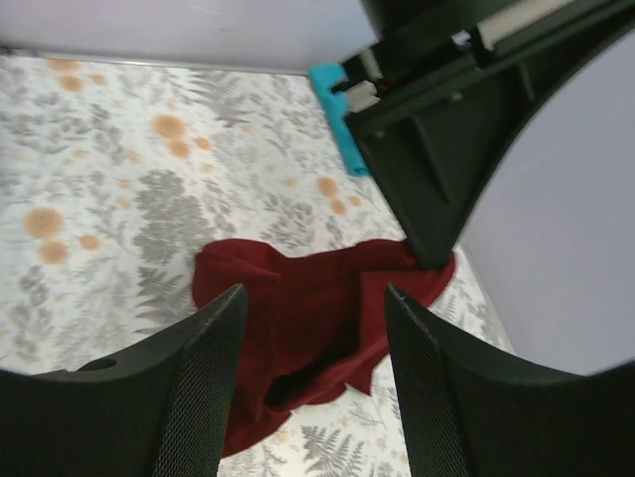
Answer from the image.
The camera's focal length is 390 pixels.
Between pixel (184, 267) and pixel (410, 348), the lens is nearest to pixel (410, 348).
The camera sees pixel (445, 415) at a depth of 77 mm.
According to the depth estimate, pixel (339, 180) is 680 mm from the camera.
